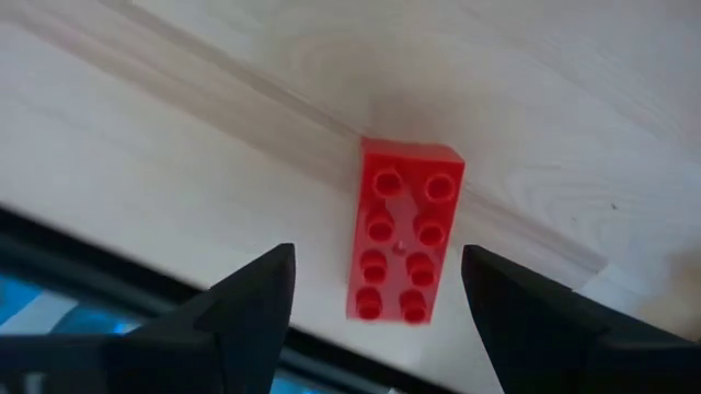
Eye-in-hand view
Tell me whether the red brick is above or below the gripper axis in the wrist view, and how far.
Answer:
0.4 centimetres up.
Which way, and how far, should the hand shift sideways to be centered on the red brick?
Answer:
0.8 centimetres right.
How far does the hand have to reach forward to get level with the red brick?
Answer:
1.1 centimetres.
